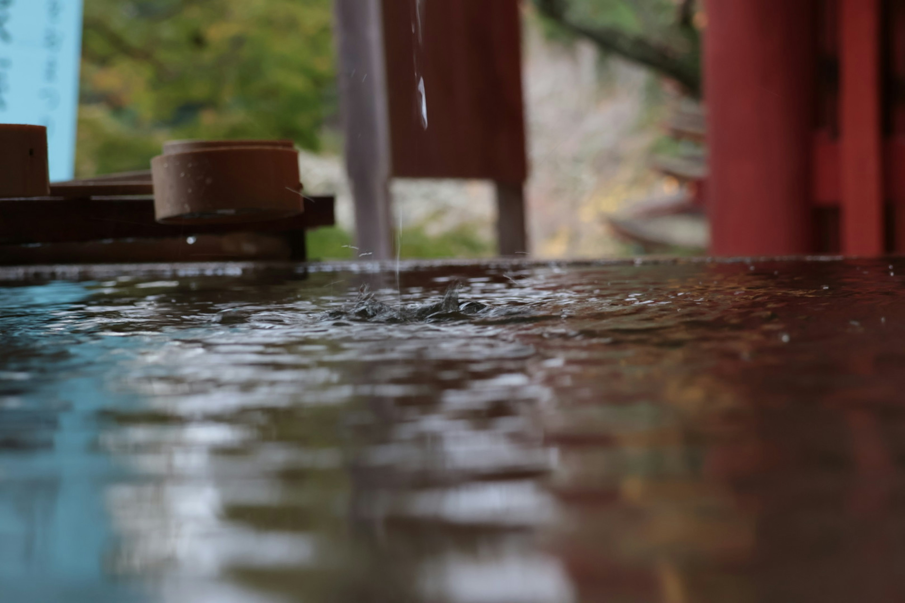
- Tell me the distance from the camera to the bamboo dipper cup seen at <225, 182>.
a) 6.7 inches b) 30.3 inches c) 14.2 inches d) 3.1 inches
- b
